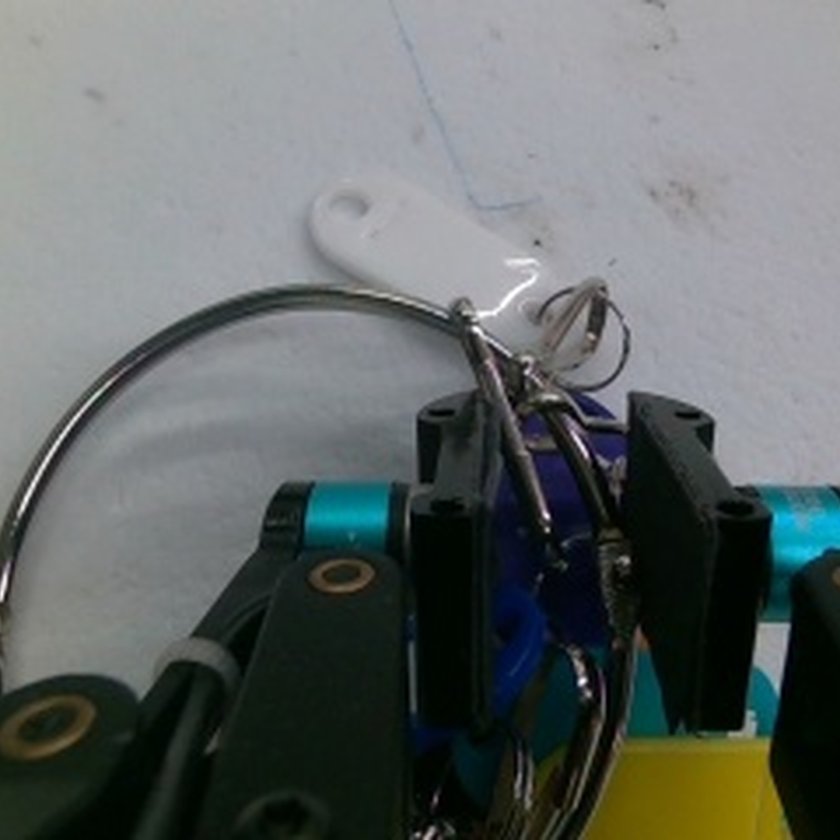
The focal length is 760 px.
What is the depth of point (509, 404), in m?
0.10
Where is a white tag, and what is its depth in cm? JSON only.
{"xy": [421, 246], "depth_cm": 14.1}
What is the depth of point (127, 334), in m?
0.12
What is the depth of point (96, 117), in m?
0.14
